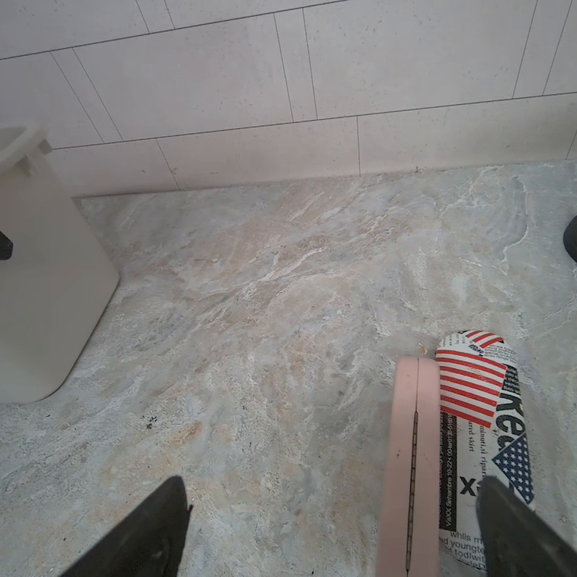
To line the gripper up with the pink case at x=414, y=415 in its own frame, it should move 2.1 inches to the right and 2.4 inches down.
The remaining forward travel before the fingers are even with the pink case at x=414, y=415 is 3.6 inches.
